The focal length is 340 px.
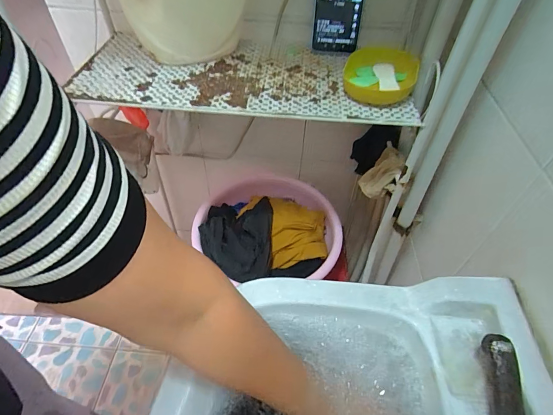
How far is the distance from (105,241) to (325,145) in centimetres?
73.2

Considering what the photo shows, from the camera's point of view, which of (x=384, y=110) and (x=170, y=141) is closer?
(x=384, y=110)

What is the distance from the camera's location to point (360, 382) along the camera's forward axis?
379 millimetres

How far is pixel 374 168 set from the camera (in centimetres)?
63.2

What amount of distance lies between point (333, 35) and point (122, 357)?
1130mm

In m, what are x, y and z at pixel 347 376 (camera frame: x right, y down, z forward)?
(0.080, 0.190, 0.378)

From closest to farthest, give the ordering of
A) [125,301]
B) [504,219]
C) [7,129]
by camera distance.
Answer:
1. [7,129]
2. [125,301]
3. [504,219]

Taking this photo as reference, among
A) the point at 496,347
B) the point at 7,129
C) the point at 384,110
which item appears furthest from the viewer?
the point at 384,110

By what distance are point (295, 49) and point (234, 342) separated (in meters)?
0.55

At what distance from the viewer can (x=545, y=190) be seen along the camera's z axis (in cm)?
60.3

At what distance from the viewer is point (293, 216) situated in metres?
0.78

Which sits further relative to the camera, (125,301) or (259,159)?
(259,159)

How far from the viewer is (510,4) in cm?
37.9

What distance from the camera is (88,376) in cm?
106.8

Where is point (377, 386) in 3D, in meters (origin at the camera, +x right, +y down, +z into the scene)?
(0.114, 0.202, 0.380)

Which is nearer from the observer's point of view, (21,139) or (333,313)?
(21,139)

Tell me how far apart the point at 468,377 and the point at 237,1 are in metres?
0.78

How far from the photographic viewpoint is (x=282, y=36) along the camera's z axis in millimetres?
722

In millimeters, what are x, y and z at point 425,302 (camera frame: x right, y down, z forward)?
(182, 116, 411)

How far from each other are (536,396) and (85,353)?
1.24 m

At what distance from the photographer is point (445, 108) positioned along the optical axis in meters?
0.49

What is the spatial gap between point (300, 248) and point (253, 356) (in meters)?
0.46

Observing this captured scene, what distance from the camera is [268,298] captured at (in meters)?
0.41
